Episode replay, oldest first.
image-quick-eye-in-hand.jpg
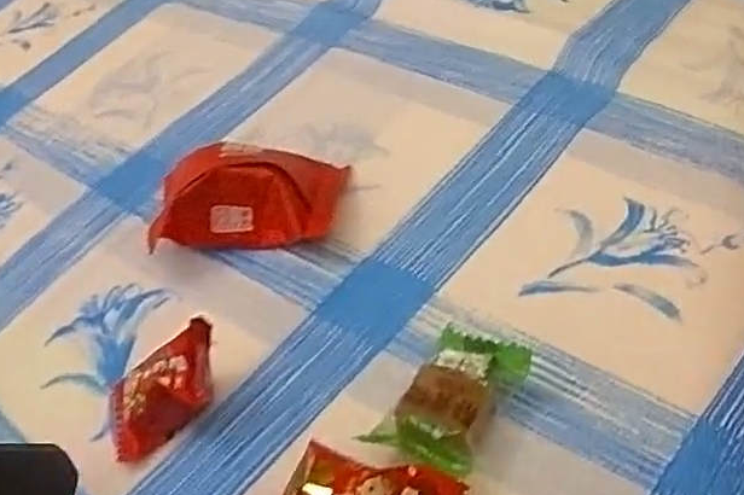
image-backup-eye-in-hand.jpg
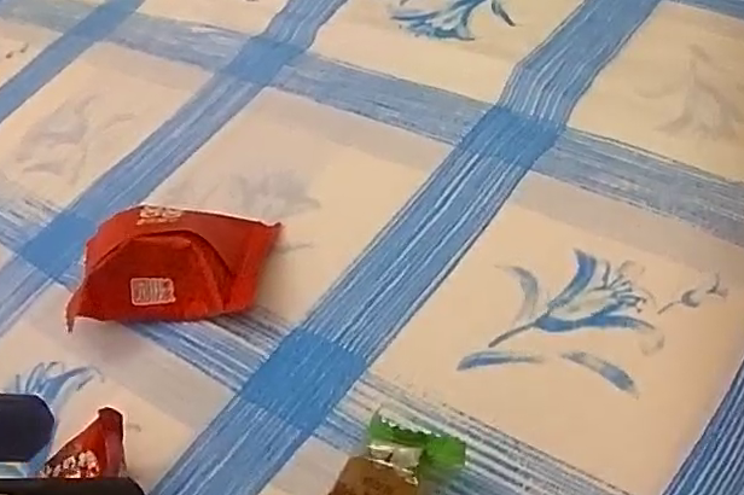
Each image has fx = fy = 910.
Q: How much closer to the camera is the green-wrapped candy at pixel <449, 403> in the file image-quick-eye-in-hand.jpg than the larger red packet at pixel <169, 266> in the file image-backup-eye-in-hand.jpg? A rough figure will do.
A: 4 cm
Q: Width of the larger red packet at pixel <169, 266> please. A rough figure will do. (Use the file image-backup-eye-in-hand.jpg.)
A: approx. 3 cm
